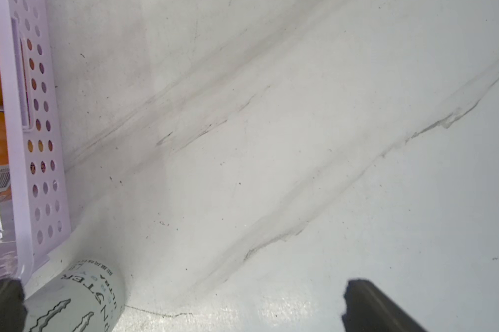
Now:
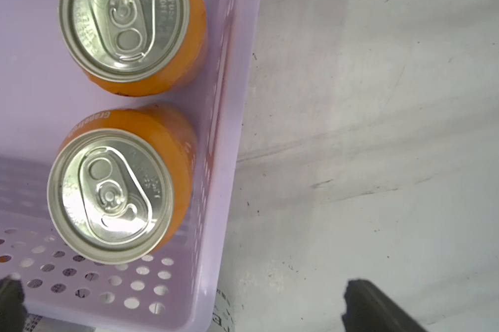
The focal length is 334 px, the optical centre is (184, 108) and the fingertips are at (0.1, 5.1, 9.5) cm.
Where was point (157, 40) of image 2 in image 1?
out of view
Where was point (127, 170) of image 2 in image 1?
out of view
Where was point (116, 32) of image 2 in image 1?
out of view
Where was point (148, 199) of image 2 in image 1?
out of view
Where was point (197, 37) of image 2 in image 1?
out of view
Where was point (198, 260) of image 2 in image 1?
[12, 209]
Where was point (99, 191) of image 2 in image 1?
out of view
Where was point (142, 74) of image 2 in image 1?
out of view
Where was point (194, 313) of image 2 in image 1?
[20, 260]
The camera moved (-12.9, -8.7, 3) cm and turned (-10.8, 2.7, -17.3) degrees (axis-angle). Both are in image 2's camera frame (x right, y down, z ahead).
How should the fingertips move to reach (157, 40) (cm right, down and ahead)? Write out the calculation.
Same point in image 1: out of view, so can't triangulate
Estimated depth ≈ 13.6 cm
Right of the camera ≈ -1.1 cm
Down from the camera ≈ -2.6 cm
Offset = (right, down, depth) - fingertips = (-1.1, -2.6, 13.6) - (0.1, 5.1, 9.5) = (-1.2, -7.7, 4.1) cm
Is that point where the fingertips would close? no
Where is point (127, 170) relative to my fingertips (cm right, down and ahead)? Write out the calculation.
Same point in image 1: out of view, so can't triangulate
Estimated depth ≈ 13.9 cm
Right of the camera ≈ -2.4 cm
Down from the camera ≈ 2.4 cm
Offset = (right, down, depth) - fingertips = (-2.4, 2.4, 13.9) - (0.1, 5.1, 9.5) = (-2.5, -2.7, 4.4) cm
Is that point where the fingertips would close? no
